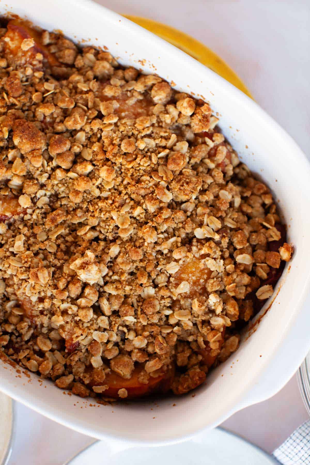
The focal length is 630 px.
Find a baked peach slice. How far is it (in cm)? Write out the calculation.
Position in the image: (136, 385)
Edge pixels: (101, 383), (172, 381)
Apparent span = sqrt((172 - 101)**2 + (383 - 381)**2) = 71 px
True span ~ 4.6 cm
Distance from the camera = focal length * true span / apparent span = 630 * 4.6 / 71 = 40.8 cm
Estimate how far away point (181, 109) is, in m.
0.426
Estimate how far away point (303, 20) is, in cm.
52.5
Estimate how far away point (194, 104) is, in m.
0.426
